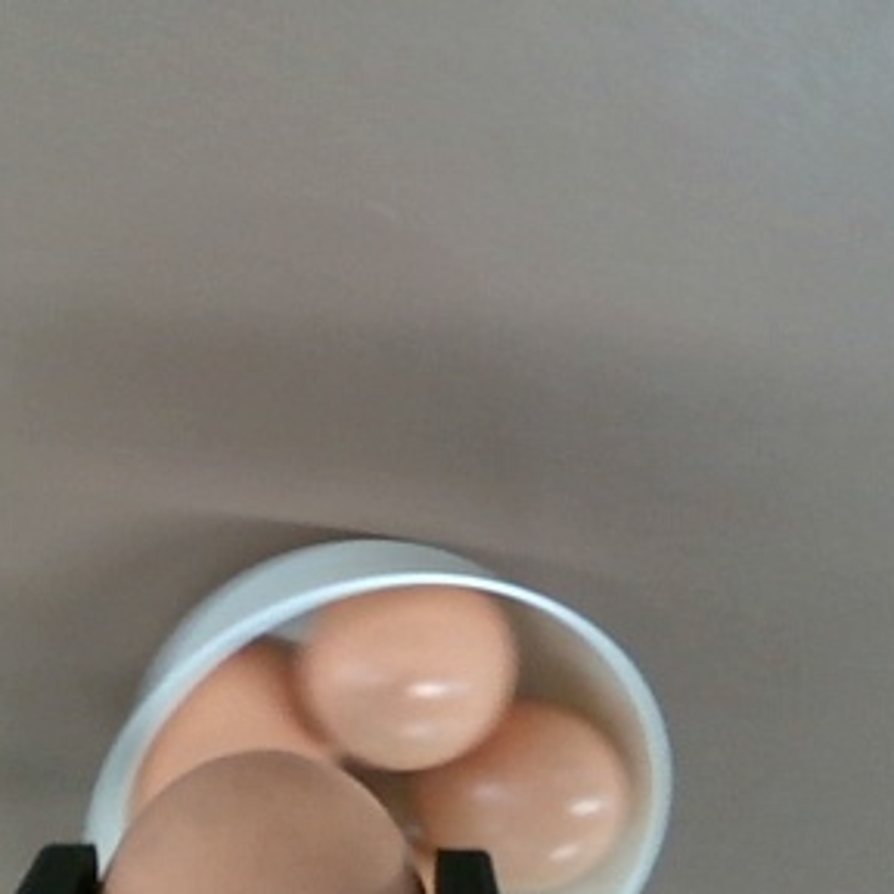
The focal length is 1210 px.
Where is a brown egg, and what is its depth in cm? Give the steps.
Pixel: (408, 672)
Endpoints: (299, 678), (513, 678)
Apparent size = 513 - 299 = 214 px
Actual size ≈ 4.4 cm
Depth = focal length * actual size / apparent size = 1210 * 4.4 / 214 = 24.9 cm
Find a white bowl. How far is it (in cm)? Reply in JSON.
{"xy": [572, 665], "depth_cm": 26.1}
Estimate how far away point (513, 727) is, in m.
0.26
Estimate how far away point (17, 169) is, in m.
0.23
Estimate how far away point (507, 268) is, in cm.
25.9
